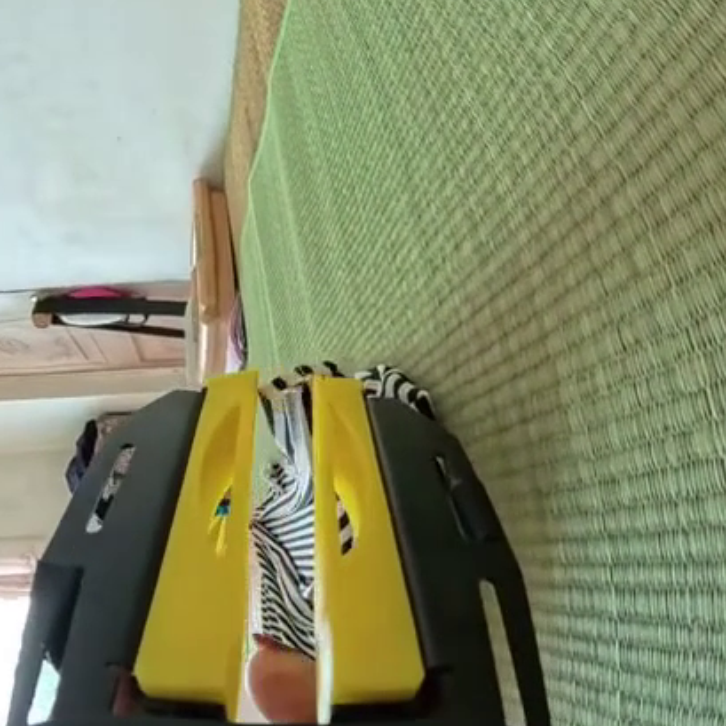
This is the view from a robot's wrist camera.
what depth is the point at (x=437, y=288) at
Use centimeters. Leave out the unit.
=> 23.4
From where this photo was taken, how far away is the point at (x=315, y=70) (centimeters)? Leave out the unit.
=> 39.0
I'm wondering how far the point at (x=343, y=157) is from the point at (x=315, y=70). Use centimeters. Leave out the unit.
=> 10.9
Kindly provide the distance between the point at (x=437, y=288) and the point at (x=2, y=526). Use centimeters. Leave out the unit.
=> 380.4
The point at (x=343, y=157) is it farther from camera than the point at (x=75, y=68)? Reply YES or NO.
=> NO
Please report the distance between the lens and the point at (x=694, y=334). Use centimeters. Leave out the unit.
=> 10.9
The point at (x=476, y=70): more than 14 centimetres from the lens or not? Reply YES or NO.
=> YES
